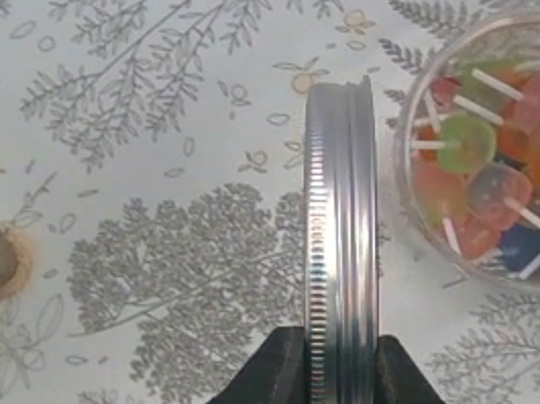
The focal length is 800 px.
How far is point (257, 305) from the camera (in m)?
0.330
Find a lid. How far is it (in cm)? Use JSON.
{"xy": [339, 115], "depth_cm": 14.1}
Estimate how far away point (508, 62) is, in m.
0.275
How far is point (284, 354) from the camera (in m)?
0.130
